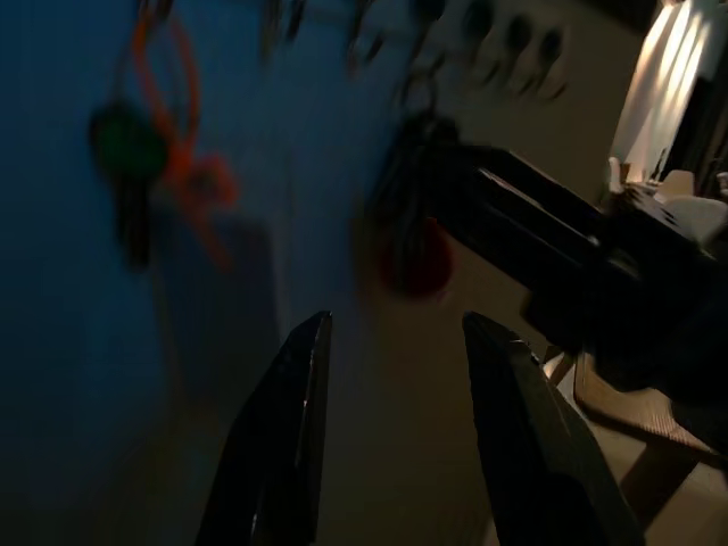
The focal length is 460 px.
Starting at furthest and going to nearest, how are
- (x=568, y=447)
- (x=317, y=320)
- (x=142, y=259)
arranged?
(x=142, y=259) > (x=317, y=320) > (x=568, y=447)

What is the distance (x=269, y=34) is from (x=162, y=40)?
0.035 m

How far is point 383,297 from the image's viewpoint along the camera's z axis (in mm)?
230

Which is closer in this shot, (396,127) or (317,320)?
(317,320)

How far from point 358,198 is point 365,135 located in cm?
2.6

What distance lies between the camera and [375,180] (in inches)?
7.96

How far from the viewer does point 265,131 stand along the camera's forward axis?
0.158 metres

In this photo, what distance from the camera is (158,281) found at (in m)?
0.152

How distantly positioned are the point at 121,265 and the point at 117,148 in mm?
36

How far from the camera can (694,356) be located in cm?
14.7

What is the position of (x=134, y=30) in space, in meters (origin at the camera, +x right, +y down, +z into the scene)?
(-0.063, -0.067, 0.123)

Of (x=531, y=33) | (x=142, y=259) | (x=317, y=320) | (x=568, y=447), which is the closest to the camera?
(x=568, y=447)

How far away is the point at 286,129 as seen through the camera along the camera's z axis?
16.4 cm

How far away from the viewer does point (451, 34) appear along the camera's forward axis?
20.1 centimetres

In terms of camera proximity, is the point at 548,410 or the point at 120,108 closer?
the point at 548,410

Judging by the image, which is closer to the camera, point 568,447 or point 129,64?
point 568,447

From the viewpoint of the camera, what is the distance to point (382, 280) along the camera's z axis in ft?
0.742

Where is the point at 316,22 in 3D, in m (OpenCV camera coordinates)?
(-0.017, -0.088, 0.158)

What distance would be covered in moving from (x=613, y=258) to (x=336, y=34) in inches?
4.91

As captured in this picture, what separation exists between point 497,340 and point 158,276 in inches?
4.49

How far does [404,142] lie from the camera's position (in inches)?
8.09

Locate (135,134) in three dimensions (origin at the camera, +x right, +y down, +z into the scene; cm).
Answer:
(-6.7, -4.1, 13.2)

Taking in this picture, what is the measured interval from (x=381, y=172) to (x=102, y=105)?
11.2 centimetres
